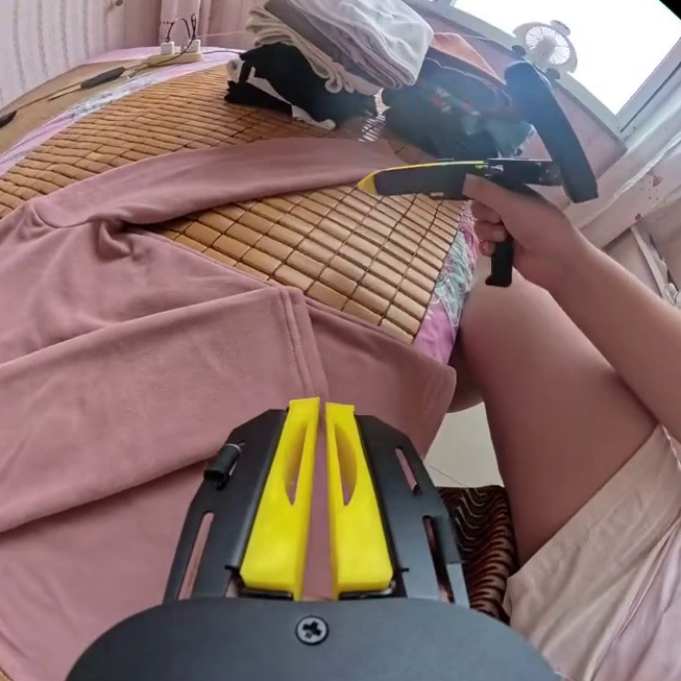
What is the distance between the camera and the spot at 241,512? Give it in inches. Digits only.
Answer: 2.6
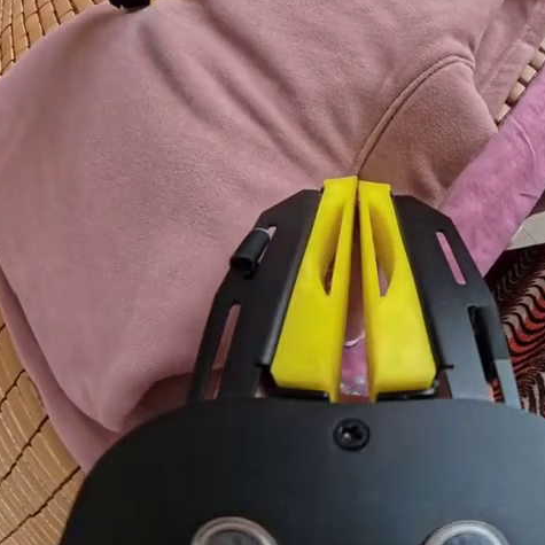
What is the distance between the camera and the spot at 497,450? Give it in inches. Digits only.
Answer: 1.8
